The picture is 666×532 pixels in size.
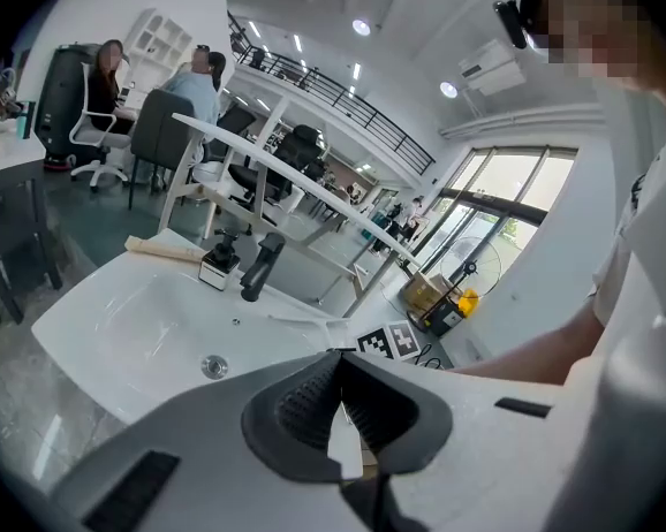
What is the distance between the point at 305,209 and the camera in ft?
11.050

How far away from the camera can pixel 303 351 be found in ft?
1.247

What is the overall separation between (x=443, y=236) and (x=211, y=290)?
4.559 m

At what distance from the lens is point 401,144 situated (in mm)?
4633

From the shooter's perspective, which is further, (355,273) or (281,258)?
(281,258)

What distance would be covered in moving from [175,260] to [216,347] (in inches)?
8.76

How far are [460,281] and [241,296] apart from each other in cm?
259.1

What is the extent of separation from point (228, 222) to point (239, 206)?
31.56 inches

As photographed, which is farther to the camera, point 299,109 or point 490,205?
point 299,109

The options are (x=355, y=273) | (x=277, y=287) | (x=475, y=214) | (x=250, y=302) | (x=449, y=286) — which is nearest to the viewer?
(x=250, y=302)

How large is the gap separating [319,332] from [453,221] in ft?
14.855

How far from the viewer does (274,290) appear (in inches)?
18.30

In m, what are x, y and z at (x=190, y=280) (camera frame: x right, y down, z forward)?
(-0.320, 0.032, 0.330)

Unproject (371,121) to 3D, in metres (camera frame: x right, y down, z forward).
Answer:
(1.149, -4.413, 4.345)

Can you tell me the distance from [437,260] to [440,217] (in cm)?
134.4

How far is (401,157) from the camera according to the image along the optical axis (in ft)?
15.681

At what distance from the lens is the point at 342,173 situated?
517.1 centimetres

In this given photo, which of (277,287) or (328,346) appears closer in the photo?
(328,346)

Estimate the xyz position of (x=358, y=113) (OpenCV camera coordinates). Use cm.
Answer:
(75.5, -461.1, 423.5)

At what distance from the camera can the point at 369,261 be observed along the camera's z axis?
10.654 ft

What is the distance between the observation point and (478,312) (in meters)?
1.998

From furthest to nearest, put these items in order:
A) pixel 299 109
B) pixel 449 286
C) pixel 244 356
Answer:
pixel 299 109 → pixel 449 286 → pixel 244 356

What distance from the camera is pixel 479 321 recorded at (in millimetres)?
1922
